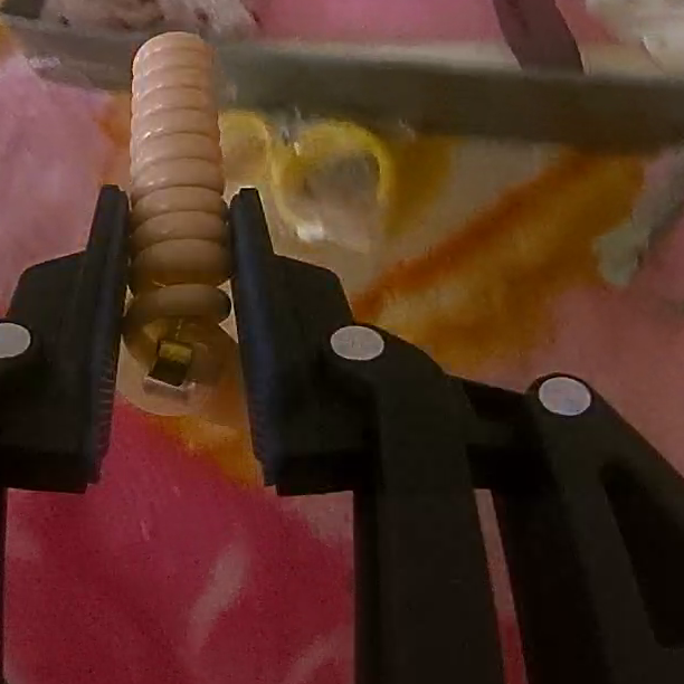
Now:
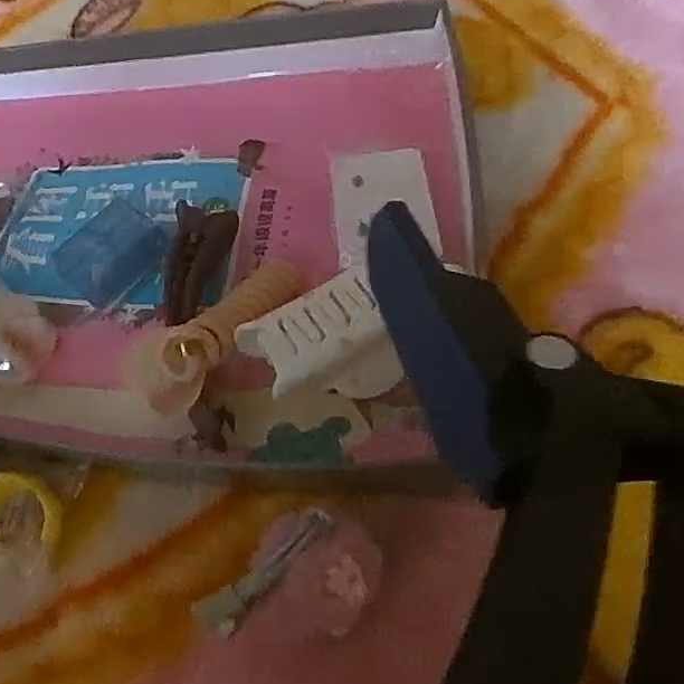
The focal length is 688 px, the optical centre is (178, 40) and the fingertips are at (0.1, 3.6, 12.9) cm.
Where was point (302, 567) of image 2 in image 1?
out of view
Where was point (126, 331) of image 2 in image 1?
out of view
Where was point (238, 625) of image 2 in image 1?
[641, 262]
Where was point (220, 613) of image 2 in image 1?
[624, 248]
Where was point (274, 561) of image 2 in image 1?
[669, 190]
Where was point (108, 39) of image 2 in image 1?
out of view
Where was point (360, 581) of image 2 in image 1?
out of view
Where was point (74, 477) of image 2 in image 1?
[408, 130]
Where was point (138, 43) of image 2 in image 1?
out of view
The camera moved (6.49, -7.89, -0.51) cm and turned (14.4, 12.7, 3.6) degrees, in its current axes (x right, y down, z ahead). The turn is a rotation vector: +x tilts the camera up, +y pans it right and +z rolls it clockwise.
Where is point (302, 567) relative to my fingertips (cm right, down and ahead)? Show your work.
In image 1: out of view, so can't triangulate
Depth by eye ≈ 14.3 cm
Right of the camera ≈ 3.4 cm
Down from the camera ≈ 14.2 cm
Offset = (right, down, depth) - fingertips = (3.4, 14.2, 14.3) - (0.1, 3.6, 12.9) = (3.3, 10.6, 1.4) cm
Between the fingers? no
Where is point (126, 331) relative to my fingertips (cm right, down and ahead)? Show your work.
In image 1: out of view, so can't triangulate
Depth by eye ≈ 26.4 cm
Right of the camera ≈ -2.1 cm
Down from the camera ≈ 11.9 cm
Offset = (right, down, depth) - fingertips = (-2.1, 11.9, 26.4) - (0.1, 3.6, 12.9) = (-2.2, 8.3, 13.5) cm
Between the fingers? no
